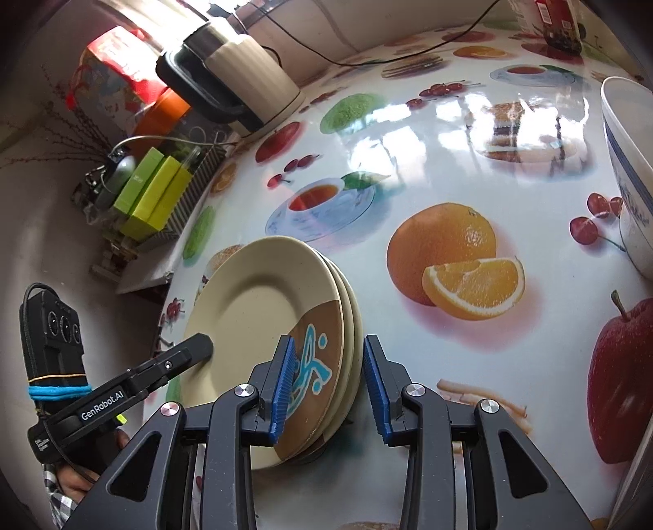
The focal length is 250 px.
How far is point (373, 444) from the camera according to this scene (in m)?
0.105

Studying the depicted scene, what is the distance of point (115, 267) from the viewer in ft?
2.447

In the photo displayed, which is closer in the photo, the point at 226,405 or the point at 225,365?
the point at 226,405

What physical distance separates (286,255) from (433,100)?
0.209 meters

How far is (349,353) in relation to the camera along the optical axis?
105mm

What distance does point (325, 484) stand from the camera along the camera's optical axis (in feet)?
0.346

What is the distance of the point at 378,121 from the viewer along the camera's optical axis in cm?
21.2

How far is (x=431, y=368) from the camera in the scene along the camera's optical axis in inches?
4.24

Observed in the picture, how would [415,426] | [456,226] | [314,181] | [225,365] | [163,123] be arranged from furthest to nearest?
[163,123]
[314,181]
[225,365]
[456,226]
[415,426]

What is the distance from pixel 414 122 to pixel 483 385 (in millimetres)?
209

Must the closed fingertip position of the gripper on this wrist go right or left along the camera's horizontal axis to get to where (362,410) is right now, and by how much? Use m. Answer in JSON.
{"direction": "right", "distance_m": 0.018}

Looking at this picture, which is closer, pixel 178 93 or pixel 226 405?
pixel 226 405

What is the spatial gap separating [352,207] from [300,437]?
153 millimetres

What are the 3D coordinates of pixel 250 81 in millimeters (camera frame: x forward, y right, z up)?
(291, -118, 306)

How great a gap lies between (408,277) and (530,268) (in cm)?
6.9

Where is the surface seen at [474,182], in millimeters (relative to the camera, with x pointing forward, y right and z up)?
(131, 94, 60)

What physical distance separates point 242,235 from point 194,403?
6.88 inches

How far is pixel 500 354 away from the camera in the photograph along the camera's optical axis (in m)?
0.091

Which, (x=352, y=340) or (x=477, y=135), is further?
(x=477, y=135)

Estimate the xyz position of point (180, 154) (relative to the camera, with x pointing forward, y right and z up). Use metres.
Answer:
(0.470, -0.345, 0.290)

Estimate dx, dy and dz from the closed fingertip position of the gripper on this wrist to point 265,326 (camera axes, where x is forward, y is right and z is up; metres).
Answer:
(0.019, -0.038, 0.006)

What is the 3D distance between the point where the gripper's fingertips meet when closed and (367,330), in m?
0.023

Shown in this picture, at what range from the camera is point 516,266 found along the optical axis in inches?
3.95

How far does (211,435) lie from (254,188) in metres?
0.285

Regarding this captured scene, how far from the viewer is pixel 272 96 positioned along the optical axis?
0.324m

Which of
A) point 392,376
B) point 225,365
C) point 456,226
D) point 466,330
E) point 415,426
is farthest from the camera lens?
point 225,365

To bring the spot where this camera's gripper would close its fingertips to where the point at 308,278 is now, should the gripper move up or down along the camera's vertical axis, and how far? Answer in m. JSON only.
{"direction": "up", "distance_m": 0.036}
